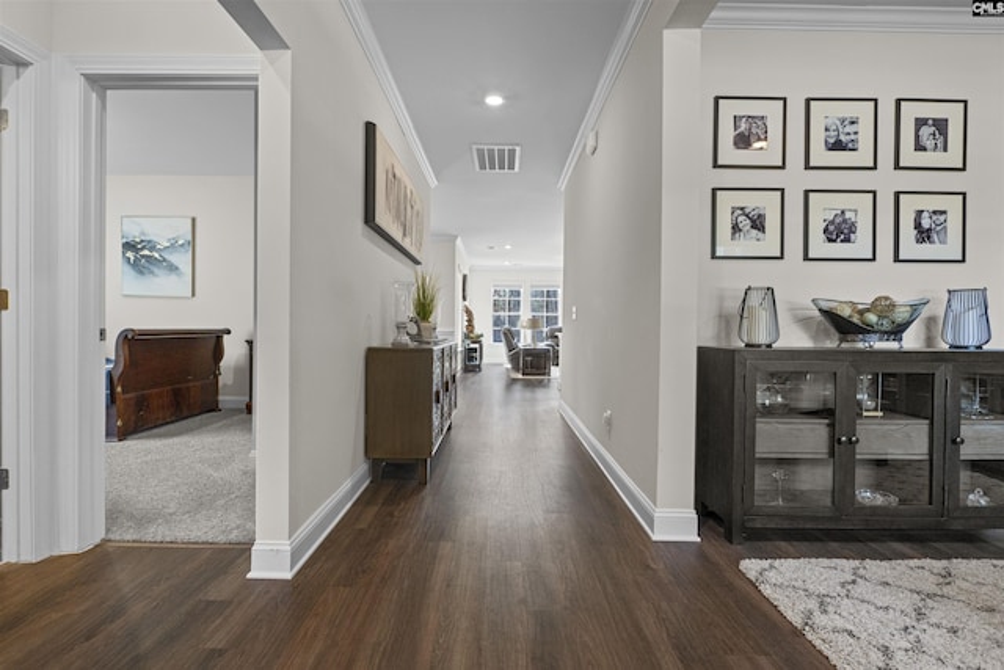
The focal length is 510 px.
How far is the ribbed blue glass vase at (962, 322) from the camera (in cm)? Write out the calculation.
Edges: (965, 289), (965, 349)
Actual span ≈ 28.4 cm
Apparent span = 349 − 289 = 60 px
Depth = focal length × actual span ÷ apparent span = 510 × 28.4 ÷ 60 = 241.4 cm
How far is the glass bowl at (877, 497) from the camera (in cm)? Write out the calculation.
Edges: (855, 495), (899, 500)
Actual span ≈ 19.4 cm
Apparent span = √((899 − 855)² + (500 − 495)²) = 44 px
Depth = focal length × actual span ÷ apparent span = 510 × 19.4 ÷ 44 = 224.9 cm
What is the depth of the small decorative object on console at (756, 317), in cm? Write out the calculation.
Edges: (758, 286), (758, 347)
Actual span ≈ 28.2 cm
Apparent span = 347 − 286 = 61 px
Depth = focal length × actual span ÷ apparent span = 510 × 28.2 ÷ 61 = 235.8 cm
